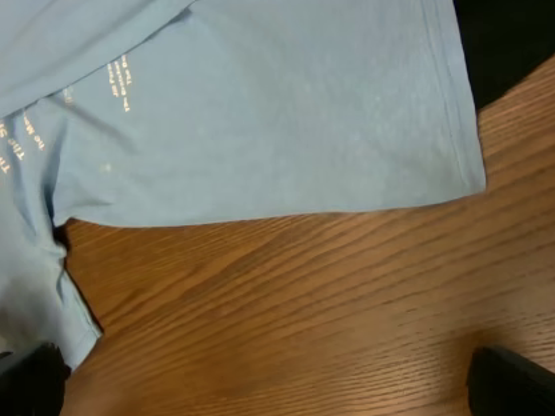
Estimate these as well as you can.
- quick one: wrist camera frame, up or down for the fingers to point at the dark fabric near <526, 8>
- up
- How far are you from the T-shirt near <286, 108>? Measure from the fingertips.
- ~23.6 centimeters
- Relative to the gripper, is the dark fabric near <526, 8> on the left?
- no
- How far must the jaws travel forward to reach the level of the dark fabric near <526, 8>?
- ~18.1 centimeters
